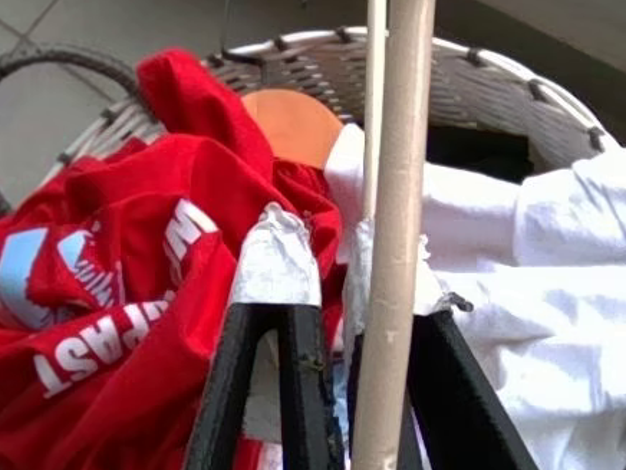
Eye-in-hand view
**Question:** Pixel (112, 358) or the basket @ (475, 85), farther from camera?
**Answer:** the basket @ (475, 85)

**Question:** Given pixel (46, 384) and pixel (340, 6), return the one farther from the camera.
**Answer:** pixel (340, 6)

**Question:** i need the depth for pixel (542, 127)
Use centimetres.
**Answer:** 48.6 centimeters

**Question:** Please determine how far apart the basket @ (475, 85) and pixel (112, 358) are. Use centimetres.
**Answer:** 24.0 centimeters

